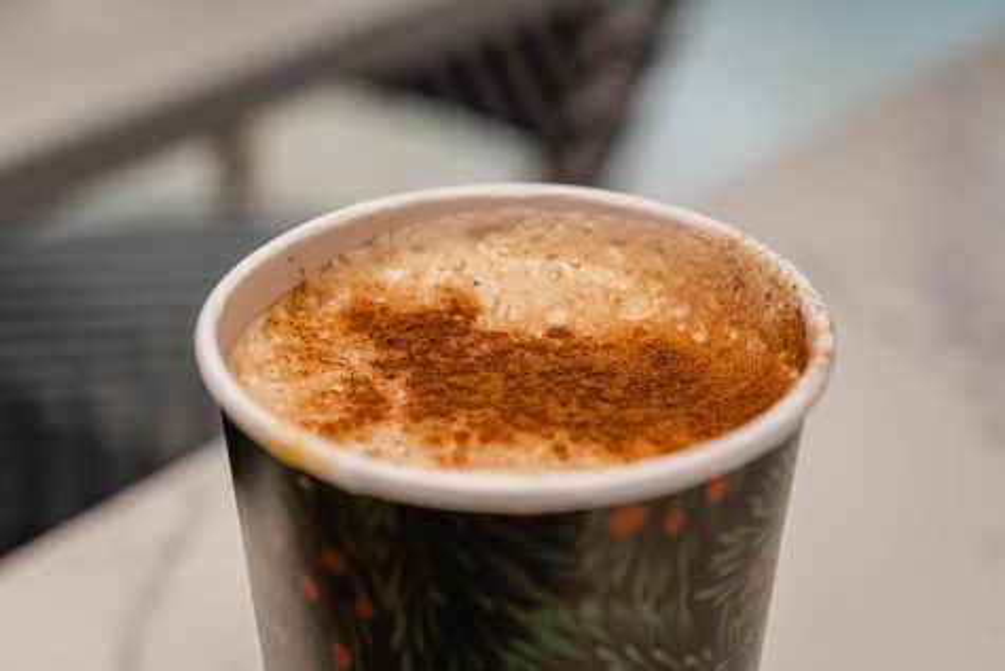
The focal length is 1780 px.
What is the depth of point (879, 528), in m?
0.333
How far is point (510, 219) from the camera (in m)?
0.290
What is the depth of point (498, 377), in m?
0.255
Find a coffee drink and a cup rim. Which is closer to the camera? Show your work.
Coffee drink: pixel (527, 343), depth ≈ 26.8 cm
Cup rim: pixel (513, 481), depth ≈ 20.9 cm
Depths: 20.9 < 26.8
Closer: cup rim
